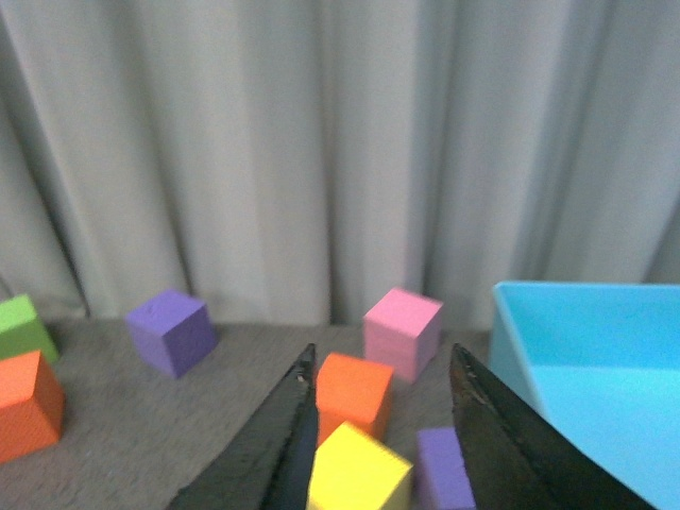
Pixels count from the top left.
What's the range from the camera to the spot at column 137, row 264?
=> 48 centimetres.
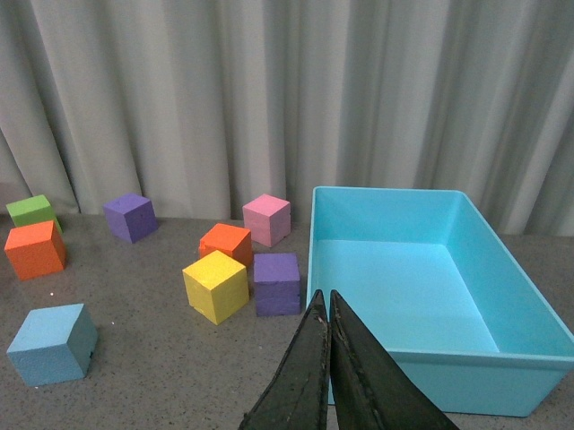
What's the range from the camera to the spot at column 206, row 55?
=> 57 centimetres.
